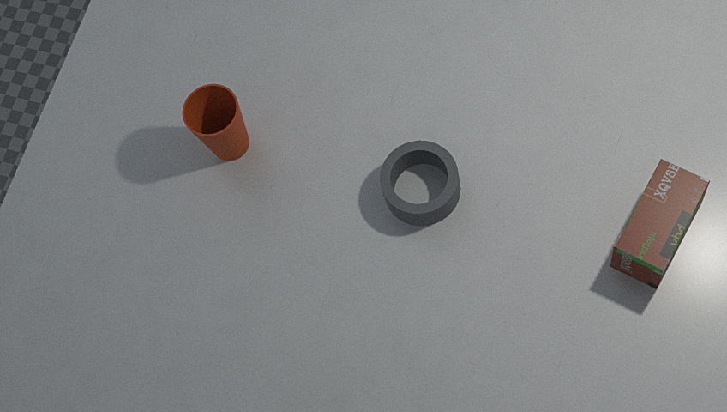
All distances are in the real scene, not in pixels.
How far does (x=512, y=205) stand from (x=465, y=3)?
1.037 feet

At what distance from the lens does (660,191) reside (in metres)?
1.412

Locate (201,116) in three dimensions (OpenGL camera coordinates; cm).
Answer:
(-22.1, 12.2, -155.8)

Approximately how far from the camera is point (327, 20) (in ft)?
5.436

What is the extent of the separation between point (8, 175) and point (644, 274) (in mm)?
1700

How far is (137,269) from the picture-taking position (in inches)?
61.46

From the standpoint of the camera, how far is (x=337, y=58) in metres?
1.632

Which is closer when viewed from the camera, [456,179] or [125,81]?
[456,179]

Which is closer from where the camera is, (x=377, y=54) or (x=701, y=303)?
(x=701, y=303)

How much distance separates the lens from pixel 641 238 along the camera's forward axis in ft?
4.574

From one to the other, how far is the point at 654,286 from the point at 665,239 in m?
0.081

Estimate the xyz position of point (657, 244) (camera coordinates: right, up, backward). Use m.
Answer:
(0.357, -0.046, -1.389)

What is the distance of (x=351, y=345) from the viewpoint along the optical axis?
1.481 metres

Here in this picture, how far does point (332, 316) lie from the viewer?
1498 millimetres

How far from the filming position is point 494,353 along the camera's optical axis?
1.451 metres

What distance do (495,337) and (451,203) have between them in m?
0.183

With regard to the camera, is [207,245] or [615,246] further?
[207,245]
